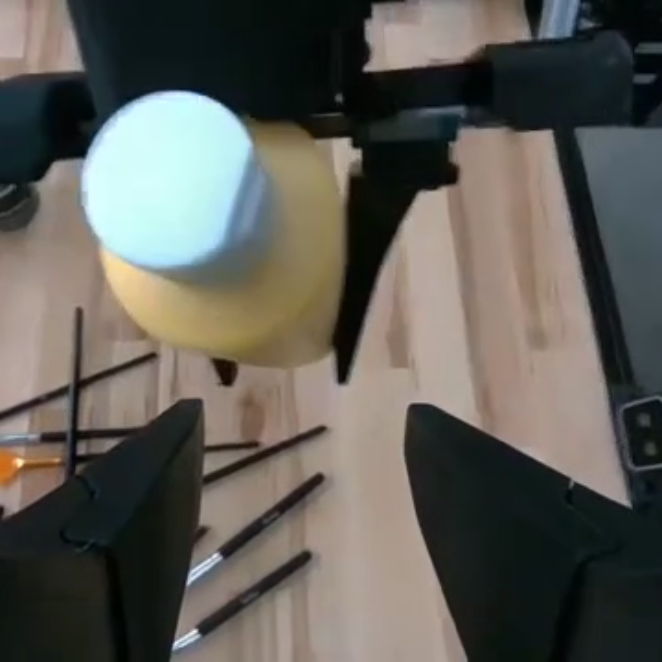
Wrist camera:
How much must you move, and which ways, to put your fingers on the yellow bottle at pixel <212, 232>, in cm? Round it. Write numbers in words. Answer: Two centimetres to the left, four centimetres up, one centimetre back
